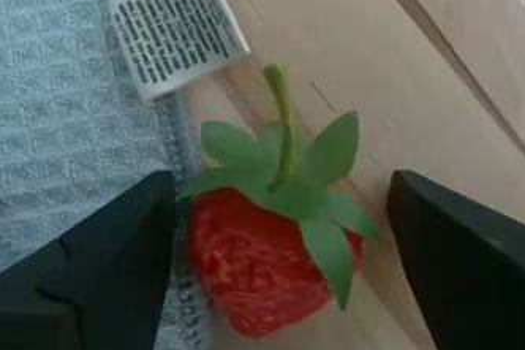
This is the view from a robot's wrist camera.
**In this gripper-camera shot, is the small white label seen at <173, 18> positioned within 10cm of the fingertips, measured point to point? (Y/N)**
Y

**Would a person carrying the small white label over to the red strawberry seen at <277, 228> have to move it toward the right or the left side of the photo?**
right

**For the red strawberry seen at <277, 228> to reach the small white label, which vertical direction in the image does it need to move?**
up

